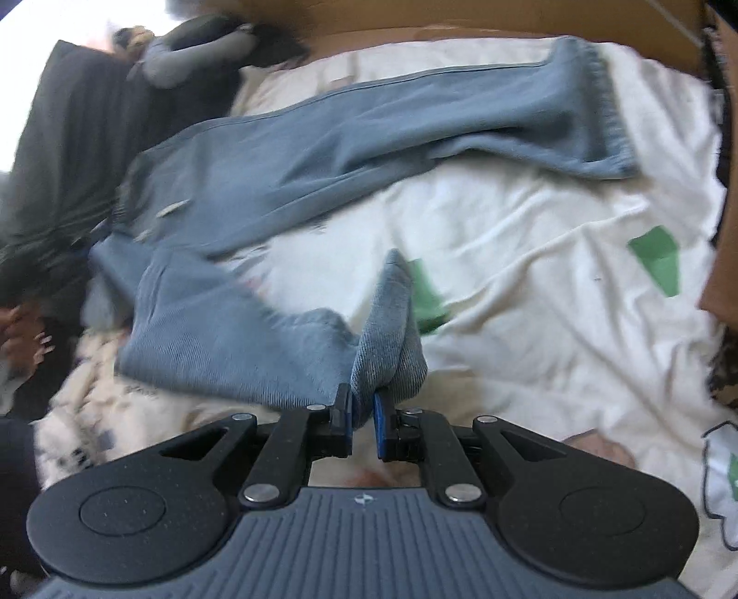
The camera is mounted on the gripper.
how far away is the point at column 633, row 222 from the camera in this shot 19.7 cm
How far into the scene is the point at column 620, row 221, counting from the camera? 20.3 cm
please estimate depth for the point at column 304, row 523 4.8 cm
